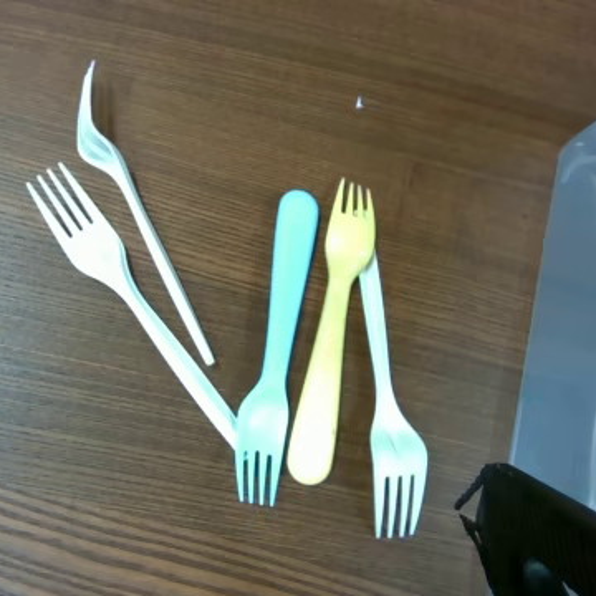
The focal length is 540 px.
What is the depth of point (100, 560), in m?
0.243
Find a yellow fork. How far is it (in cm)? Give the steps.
Position in the image: (351, 224)
Opposite edges: (307, 484), (360, 187)
Apparent size = sqrt((360 - 307)^2 + (484 - 187)^2) = 302 px
Physical size: about 15.8 cm
Depth = focal length * physical size / apparent size = 540 * 15.8 / 302 = 28.3 cm
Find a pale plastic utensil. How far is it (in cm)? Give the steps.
Position in the image: (264, 408)
Opposite edges: (250, 503), (297, 191)
Apparent size = sqrt((297 - 250)^2 + (503 - 191)^2) = 316 px
Physical size: about 15.8 cm
Depth = focal length * physical size / apparent size = 540 * 15.8 / 316 = 27.0 cm
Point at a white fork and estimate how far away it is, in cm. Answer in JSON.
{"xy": [399, 449], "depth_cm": 26.1}
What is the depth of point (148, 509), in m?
0.250
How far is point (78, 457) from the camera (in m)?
0.251
